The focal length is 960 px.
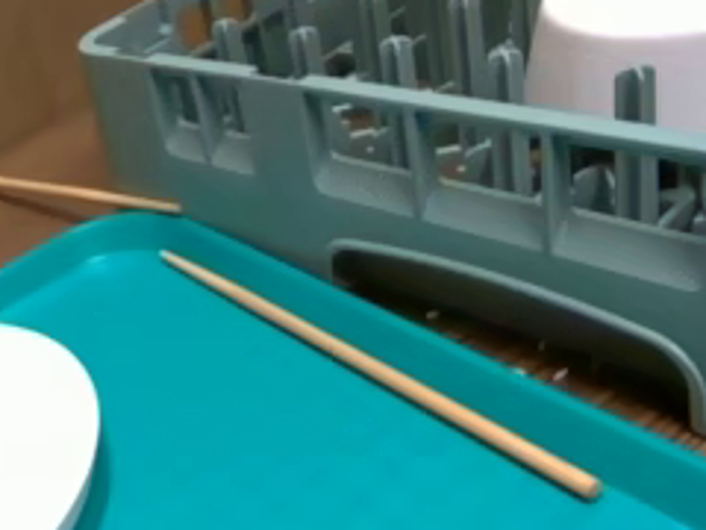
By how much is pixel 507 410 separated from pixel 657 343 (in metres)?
0.054

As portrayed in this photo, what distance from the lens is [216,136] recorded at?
1.444ft

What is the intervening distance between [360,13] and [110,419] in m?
0.308

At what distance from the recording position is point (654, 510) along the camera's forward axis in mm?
318

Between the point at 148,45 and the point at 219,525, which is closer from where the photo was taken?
the point at 219,525

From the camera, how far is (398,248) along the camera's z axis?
39.6 cm

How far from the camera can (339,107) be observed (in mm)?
418

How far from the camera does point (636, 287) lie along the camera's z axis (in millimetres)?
335

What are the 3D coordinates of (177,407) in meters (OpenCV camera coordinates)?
(-0.071, 0.057, 0.381)

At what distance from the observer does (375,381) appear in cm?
38.1

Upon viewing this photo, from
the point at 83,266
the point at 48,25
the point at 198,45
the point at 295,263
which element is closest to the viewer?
the point at 295,263

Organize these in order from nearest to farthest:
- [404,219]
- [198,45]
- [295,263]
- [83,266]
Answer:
[404,219]
[295,263]
[83,266]
[198,45]

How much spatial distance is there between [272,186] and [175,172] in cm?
6.8

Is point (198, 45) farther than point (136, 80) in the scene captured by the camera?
Yes

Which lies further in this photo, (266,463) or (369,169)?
(369,169)

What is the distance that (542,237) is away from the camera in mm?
352

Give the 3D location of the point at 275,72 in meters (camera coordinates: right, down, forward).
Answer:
(-0.049, -0.117, 0.579)

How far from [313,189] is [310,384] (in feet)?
0.275

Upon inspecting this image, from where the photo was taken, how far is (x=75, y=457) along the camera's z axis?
0.338m

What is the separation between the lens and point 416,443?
1.155 feet

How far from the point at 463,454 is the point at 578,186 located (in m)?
0.098

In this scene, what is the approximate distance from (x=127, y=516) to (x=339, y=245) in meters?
0.146

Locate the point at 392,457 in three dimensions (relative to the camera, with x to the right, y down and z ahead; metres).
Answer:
(0.012, 0.067, 0.348)
